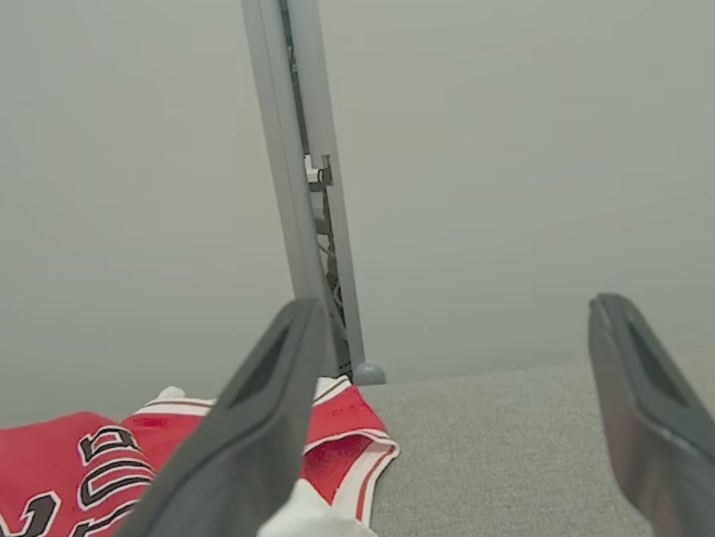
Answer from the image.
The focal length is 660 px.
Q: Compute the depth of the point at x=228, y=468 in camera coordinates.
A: 3.0 inches
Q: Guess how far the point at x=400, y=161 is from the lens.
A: 28.9 inches
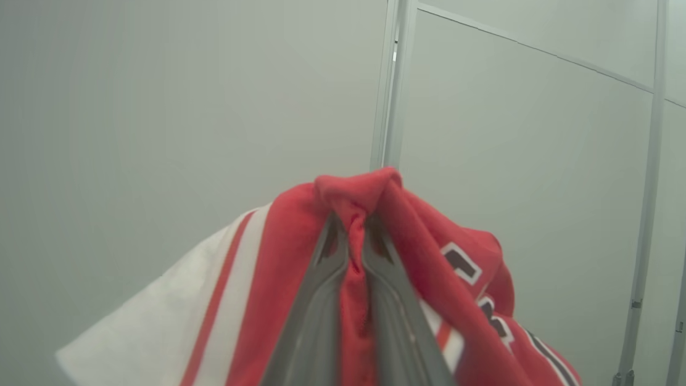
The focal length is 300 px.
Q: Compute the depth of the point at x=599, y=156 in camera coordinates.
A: 36.3 inches
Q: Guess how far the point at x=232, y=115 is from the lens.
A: 24.9 inches
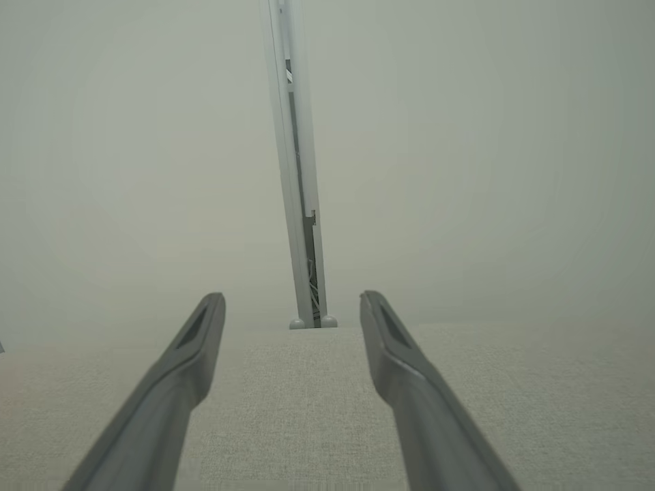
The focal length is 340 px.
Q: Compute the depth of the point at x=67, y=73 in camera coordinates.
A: 26.9 inches
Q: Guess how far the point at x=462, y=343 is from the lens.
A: 17.5 inches
